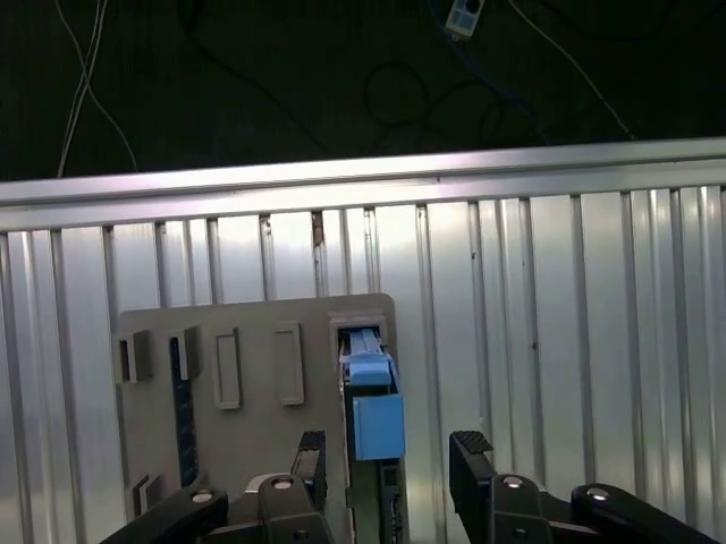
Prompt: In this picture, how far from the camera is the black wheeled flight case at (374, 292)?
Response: I can't find the black wheeled flight case in this picture.

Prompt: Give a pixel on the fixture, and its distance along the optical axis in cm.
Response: (228, 387), 32.8 cm

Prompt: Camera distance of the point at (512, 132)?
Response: about 118.1 cm

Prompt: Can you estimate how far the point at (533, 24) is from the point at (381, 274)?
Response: about 114.3 cm

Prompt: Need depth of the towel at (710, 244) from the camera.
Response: I can't see the towel here.

